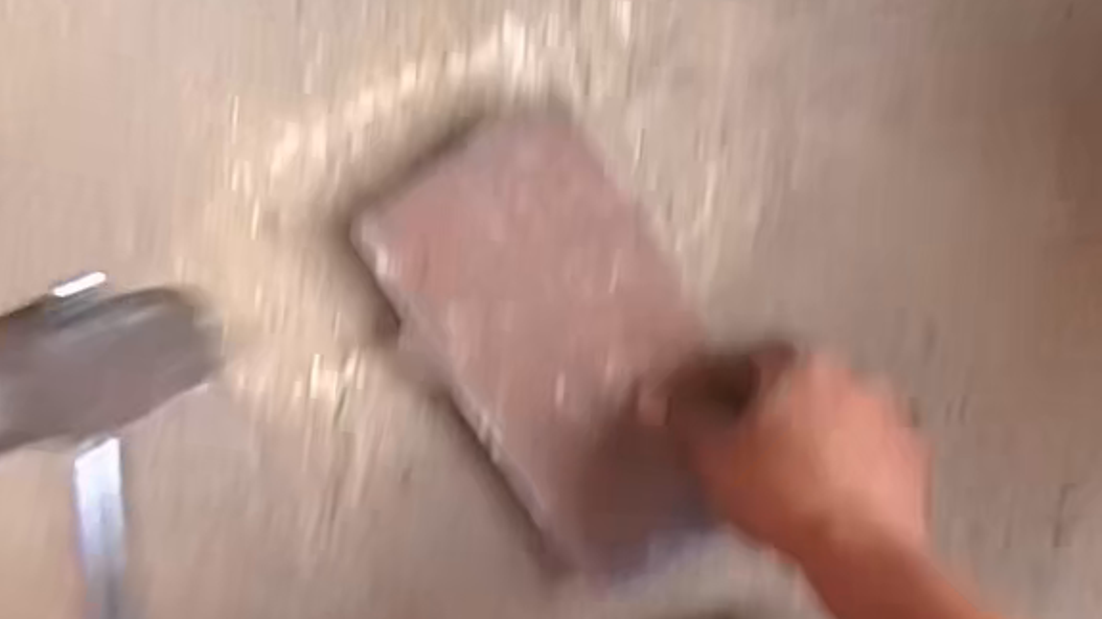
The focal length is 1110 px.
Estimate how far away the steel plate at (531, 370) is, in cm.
51.0
